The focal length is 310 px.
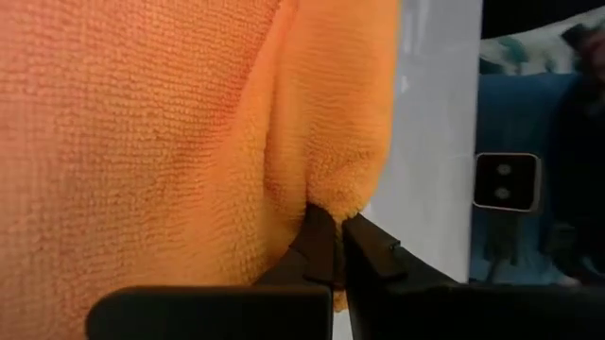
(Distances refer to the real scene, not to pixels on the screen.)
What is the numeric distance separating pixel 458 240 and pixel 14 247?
0.258 meters

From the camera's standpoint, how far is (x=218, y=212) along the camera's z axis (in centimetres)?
9.3

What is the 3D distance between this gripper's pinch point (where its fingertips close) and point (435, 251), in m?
0.141

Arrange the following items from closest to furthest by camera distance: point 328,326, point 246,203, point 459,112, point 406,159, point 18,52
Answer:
point 328,326, point 18,52, point 246,203, point 406,159, point 459,112

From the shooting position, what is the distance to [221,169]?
95 millimetres

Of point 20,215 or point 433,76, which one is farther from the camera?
point 433,76

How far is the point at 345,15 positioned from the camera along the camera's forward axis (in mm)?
102

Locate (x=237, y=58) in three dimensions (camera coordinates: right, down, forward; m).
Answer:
(-0.022, -0.038, 0.100)

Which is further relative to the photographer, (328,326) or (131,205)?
(131,205)

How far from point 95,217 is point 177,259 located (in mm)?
24

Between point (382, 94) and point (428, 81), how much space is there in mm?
115

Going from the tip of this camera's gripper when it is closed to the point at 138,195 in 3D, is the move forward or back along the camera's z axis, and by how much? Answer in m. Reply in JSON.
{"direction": "back", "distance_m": 0.026}

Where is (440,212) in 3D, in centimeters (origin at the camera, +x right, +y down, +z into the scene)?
(9.8, 2.8, 22.1)

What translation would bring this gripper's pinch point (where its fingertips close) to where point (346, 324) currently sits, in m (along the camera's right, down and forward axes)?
(0.010, 0.056, 0.041)

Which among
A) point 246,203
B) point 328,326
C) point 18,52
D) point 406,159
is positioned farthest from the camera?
point 406,159

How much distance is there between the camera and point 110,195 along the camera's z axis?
3.10 inches

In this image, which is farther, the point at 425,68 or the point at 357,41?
the point at 425,68

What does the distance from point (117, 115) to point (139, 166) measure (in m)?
0.014

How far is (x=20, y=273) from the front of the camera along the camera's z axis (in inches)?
2.68

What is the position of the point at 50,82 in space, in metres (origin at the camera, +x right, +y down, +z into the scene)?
(-0.059, -0.021, 0.070)

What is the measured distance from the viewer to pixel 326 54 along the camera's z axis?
0.103 m

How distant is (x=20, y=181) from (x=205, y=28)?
6.2 centimetres

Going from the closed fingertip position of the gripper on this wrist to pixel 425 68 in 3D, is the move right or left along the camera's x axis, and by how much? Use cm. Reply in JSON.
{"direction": "right", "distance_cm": 6.8}

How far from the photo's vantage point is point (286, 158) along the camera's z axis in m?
0.103

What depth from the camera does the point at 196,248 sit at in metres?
0.091

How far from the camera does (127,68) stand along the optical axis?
0.079 meters
